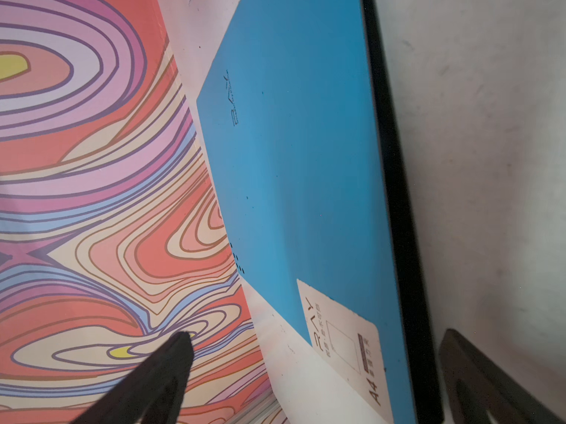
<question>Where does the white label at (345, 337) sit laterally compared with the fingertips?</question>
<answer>Something like 21 mm to the right.</answer>
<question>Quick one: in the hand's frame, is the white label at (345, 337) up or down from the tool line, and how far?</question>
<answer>Shift 42 mm down.</answer>
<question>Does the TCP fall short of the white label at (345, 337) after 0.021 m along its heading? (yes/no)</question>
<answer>Yes</answer>
